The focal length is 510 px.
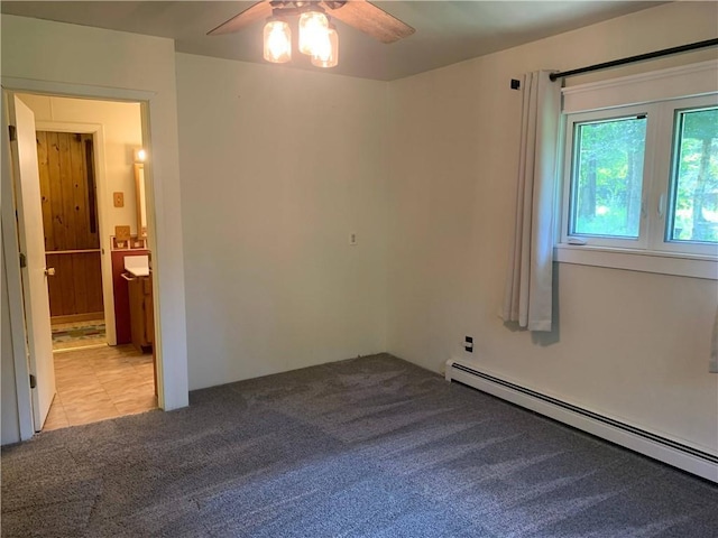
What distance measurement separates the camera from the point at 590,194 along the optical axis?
10.4 feet

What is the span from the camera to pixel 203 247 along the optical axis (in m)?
3.83

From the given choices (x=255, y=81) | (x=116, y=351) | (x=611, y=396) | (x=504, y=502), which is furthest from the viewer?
(x=116, y=351)

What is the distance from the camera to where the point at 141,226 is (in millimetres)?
5316

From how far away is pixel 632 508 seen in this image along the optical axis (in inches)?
94.5

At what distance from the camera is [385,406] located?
3.59 meters

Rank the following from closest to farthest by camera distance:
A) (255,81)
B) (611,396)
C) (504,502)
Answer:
(504,502)
(611,396)
(255,81)

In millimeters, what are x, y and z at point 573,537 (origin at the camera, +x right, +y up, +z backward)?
(916, -1146, -2189)

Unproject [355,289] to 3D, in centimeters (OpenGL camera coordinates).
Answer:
(-4, -19, -465)

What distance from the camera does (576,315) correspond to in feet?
10.5

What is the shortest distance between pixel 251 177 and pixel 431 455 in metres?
2.41

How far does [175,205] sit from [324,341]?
1788 mm

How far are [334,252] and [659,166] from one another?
8.34 ft

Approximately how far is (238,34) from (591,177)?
2.34 meters

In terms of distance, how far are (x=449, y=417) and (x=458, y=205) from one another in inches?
62.3

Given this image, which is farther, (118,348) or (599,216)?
(118,348)

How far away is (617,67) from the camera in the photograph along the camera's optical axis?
288 centimetres

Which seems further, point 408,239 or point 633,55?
point 408,239

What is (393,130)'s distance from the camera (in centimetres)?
455

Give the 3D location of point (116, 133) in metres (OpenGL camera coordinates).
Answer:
(-2.41, 1.34, -5.10)

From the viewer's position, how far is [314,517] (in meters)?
2.34

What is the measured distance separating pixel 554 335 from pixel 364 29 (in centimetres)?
224

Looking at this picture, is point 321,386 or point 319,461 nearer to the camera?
point 319,461
